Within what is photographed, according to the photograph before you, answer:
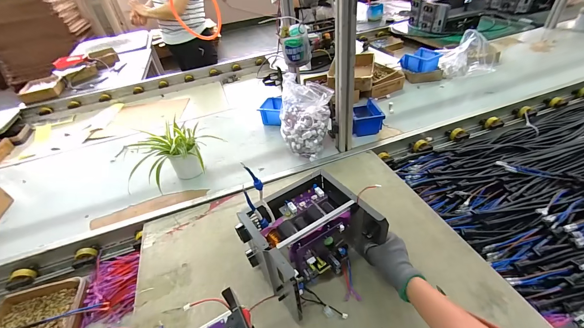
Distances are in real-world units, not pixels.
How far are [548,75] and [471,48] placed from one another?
0.42 meters

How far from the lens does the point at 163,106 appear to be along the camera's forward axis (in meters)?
1.44

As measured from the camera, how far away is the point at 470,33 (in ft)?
3.37

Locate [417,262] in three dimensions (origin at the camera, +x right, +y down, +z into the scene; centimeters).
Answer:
(26.4, 20.7, 56.5)

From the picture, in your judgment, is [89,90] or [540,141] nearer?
[540,141]

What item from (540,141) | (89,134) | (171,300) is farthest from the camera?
(89,134)

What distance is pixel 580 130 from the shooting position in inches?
34.22

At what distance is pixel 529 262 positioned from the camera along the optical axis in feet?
1.84

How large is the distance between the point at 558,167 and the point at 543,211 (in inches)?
9.58

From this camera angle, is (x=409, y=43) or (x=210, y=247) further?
(x=409, y=43)

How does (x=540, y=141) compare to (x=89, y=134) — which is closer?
(x=540, y=141)

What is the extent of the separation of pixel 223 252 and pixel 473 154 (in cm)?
79.6

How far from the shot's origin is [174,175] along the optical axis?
2.827 feet

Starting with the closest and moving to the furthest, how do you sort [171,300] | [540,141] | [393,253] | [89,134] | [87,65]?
[393,253], [171,300], [540,141], [89,134], [87,65]

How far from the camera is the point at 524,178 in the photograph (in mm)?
750

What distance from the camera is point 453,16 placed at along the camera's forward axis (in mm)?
1547

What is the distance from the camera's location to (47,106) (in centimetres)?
144.8

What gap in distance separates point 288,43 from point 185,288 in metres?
0.57

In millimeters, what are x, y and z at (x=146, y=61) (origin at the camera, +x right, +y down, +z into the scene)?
(-1009, -708, 1859)

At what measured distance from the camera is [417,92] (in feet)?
3.53

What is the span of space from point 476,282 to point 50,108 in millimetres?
1980

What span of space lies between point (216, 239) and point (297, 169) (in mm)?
309

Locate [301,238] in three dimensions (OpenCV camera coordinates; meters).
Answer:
(0.017, 0.129, 0.465)
